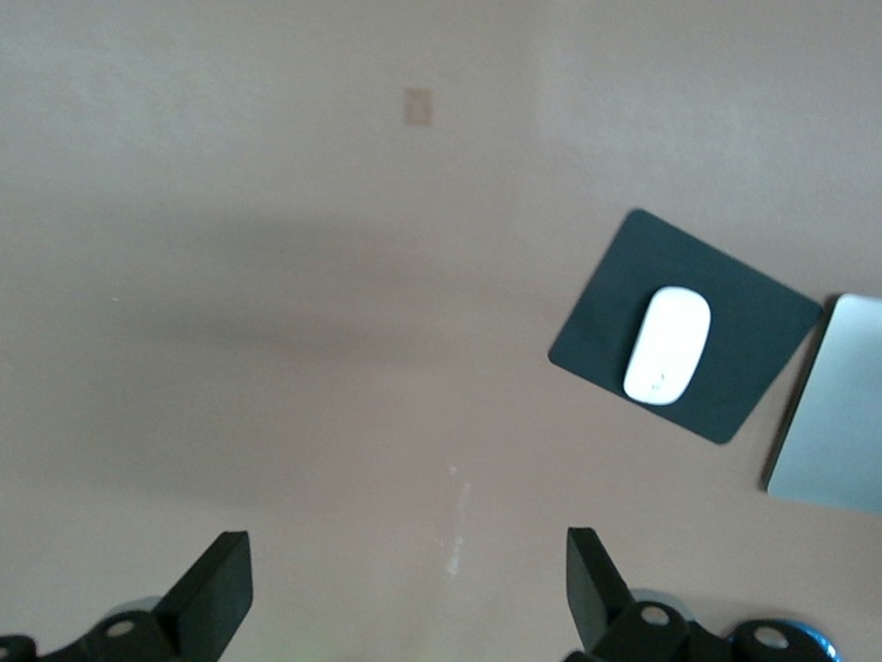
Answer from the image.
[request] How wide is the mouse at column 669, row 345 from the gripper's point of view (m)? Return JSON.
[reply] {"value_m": 0.061}
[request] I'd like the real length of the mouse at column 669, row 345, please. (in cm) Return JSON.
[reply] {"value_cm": 11.1}
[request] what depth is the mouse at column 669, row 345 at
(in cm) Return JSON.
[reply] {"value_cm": 47.8}
